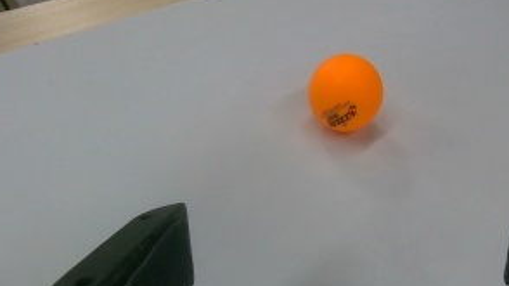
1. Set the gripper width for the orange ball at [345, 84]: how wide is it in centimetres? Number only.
3.8
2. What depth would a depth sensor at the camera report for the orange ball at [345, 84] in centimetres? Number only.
18.4
